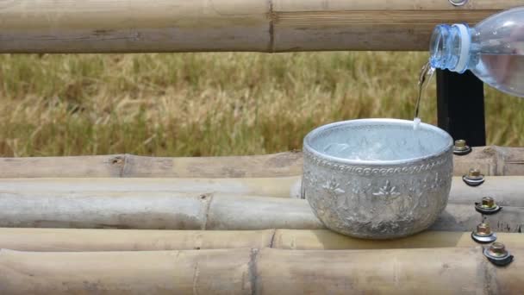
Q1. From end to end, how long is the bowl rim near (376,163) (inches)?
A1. Roughly 4.0 in at its longest.

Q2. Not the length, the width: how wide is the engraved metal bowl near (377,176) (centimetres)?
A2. Best guess: 10.0 cm.

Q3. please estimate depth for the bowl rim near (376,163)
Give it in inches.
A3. Looks like 36.8 in.

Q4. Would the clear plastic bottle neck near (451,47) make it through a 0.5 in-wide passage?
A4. No

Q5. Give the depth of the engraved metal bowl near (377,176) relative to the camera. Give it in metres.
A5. Depth: 0.938 m.

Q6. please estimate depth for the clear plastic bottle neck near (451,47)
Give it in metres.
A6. Somewhere near 1.010 m.

